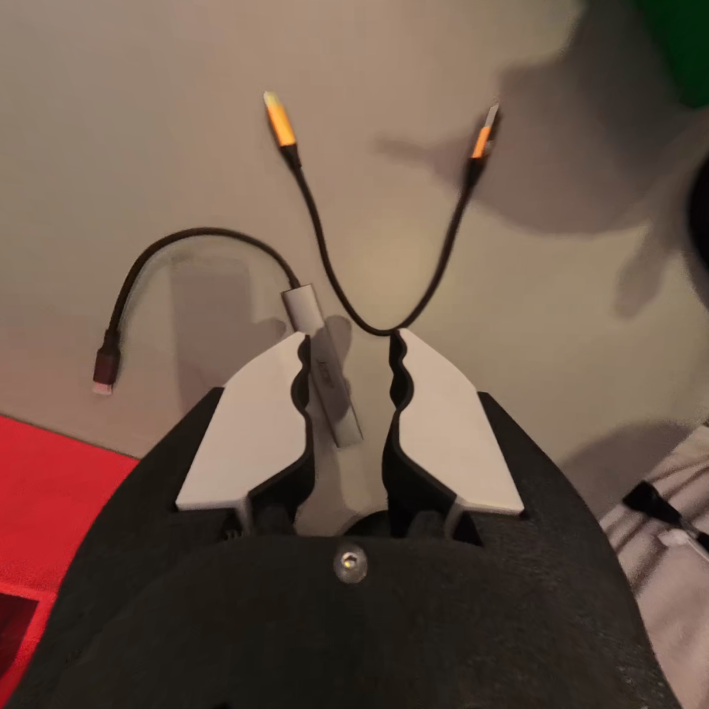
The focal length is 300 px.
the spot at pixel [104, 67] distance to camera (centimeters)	15.9
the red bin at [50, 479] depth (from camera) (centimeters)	16.5
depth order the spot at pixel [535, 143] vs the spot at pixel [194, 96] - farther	spot at pixel [535, 143]
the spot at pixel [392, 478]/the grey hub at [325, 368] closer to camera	spot at pixel [392, 478]
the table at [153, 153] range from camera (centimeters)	17.1
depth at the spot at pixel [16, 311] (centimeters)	18.1
